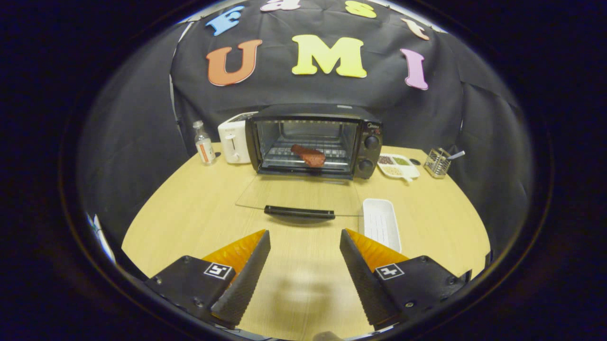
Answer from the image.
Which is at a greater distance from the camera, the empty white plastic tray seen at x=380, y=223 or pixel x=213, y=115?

pixel x=213, y=115

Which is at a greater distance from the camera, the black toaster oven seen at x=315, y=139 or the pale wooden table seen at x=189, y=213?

the black toaster oven

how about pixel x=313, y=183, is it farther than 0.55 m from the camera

no

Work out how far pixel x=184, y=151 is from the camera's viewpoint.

63.8 cm

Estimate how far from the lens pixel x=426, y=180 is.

43.0 cm

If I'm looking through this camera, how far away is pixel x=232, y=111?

63.9 cm

